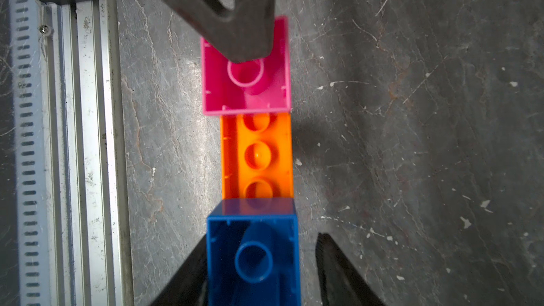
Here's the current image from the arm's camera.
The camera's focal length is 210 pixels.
the pink block lateral displacement from the gripper axis - 1.0cm to the left
finger alignment to the orange brick - 0.7cm to the left, then 4.0cm up
forward distance from the fingertips along the approach axis to the orange brick - 1.3cm
jaw tips to the pink block forward along the approach axis - 1.3cm
